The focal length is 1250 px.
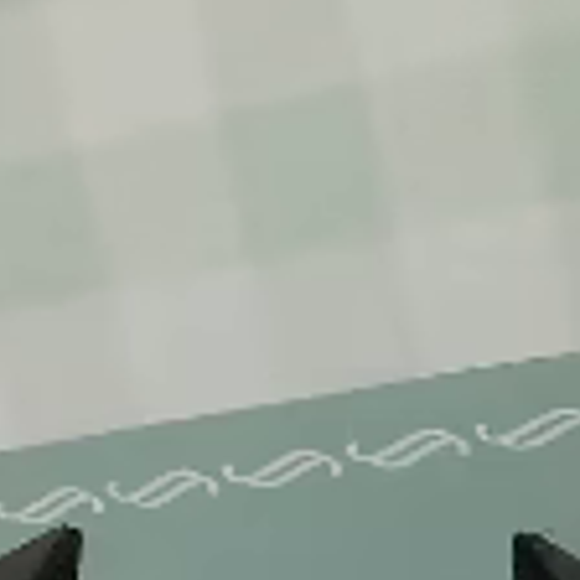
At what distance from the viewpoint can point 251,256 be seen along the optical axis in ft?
1.085

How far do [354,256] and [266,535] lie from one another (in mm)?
83

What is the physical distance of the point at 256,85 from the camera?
1.059 ft

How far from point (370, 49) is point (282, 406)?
0.096 metres

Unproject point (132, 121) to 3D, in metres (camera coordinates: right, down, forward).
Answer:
(-0.041, -0.044, 0.331)

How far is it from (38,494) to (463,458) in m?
0.122

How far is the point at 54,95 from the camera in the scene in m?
0.335

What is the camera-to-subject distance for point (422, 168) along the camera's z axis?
0.318 meters

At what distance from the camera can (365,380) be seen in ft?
1.083

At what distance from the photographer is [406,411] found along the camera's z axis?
0.329 meters

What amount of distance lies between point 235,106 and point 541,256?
8.7 cm

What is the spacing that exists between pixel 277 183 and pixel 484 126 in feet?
0.180

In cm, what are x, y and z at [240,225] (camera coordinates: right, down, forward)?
(-1.3, -1.7, 33.0)

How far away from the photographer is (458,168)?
0.316 metres

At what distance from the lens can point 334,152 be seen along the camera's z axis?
32.2 cm

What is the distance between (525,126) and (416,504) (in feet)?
0.340

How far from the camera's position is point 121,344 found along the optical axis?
34.3 centimetres

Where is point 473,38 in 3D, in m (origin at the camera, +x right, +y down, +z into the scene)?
(0.045, -0.061, 0.309)
